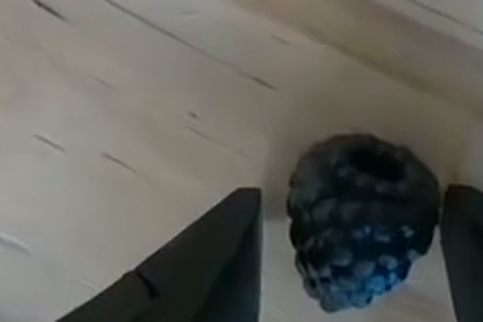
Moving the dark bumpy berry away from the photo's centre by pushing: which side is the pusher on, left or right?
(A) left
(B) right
(A) left
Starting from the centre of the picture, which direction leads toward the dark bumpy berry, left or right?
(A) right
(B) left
(A) right
